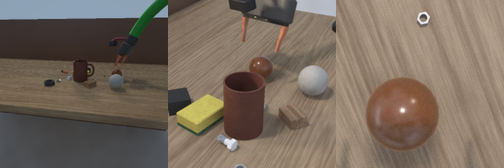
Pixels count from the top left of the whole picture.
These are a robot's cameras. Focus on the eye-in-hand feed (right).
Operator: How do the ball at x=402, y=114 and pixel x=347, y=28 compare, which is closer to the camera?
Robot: The ball at x=402, y=114 is closer.
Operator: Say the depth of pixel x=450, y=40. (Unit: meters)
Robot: Roughly 0.170 meters.
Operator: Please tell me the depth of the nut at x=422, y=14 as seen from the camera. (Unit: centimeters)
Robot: It's roughly 16.4 centimeters from the lens.
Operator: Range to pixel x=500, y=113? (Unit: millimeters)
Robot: Its depth is about 175 millimeters.
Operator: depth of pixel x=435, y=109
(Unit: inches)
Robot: 5.4 inches or so.
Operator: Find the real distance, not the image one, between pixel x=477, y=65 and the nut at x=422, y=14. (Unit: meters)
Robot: Close to 0.065 meters.
